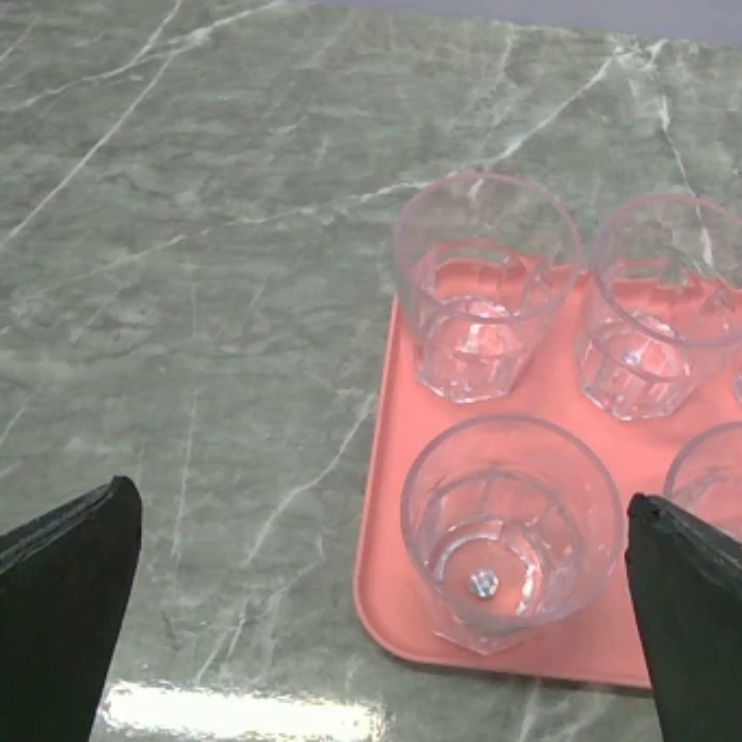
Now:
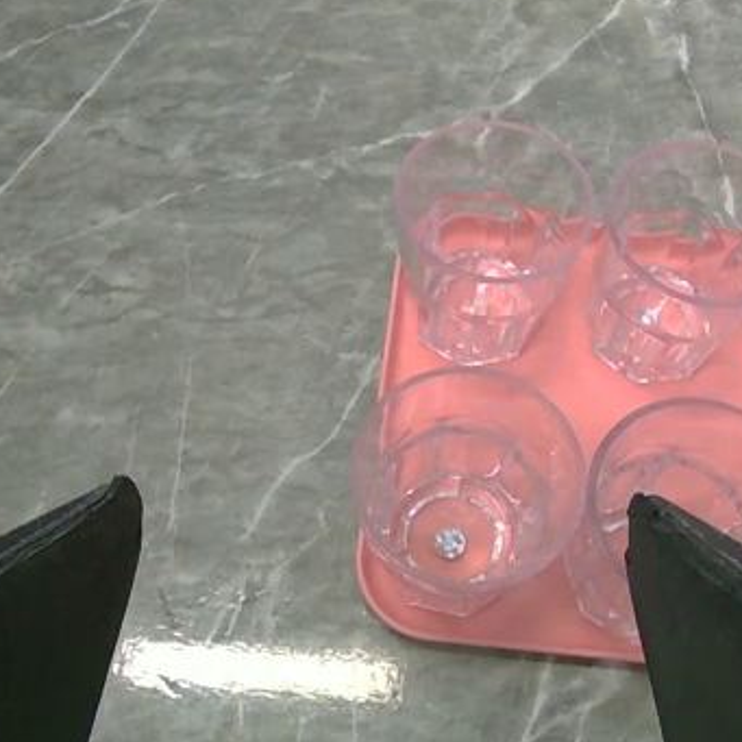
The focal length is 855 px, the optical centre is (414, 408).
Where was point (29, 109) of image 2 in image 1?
[45, 155]
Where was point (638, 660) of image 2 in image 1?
[624, 680]
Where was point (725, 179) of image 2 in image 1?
[703, 231]
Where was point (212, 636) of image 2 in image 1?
[212, 658]
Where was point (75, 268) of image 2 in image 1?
[86, 305]
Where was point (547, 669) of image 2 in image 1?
[534, 692]
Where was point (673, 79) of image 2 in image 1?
[654, 137]
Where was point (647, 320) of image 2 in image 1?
[630, 361]
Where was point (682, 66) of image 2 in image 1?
[663, 125]
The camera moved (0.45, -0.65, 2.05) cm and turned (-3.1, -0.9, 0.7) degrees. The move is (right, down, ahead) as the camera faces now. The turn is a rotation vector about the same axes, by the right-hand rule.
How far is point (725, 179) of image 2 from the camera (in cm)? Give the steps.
Match in image 1: (703, 231)
Lens distortion: small
Without the rotation = (703, 231) rotated by (3.1, 0.9, -0.7) degrees = (719, 177)
Parallax in x = 719 - 725 = -6 px, too small to triangulate
Estimated depth ≈ 47.2 cm
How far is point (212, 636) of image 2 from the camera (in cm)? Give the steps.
Match in image 1: (212, 658)
Lens distortion: small
Without the rotation = (212, 658) rotated by (3.1, 0.9, -0.7) degrees = (232, 610)
Parallax in y = 610 - 636 = -26 px
Pixels from centre = 610 - 408 = 202 px
Depth = (focal length × move down - pixels from centre × move ahead) / parallax = (855 × (-0.65) - 202 × 2.05) / (-26) = (-555.75 - 414.1) / (-26) = -969.85 / (-26) = 37.3 cm
